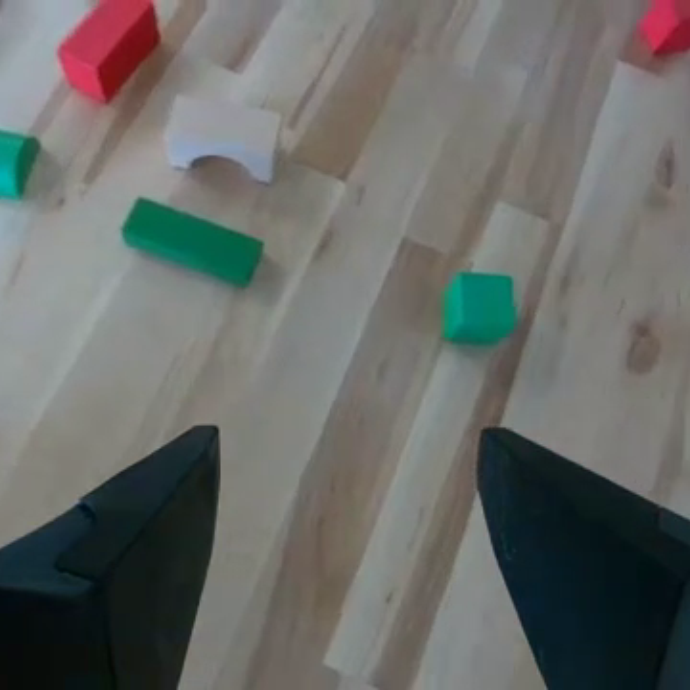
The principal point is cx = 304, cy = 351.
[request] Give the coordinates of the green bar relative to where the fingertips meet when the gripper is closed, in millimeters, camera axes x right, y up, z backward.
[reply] (-73, 79, -233)
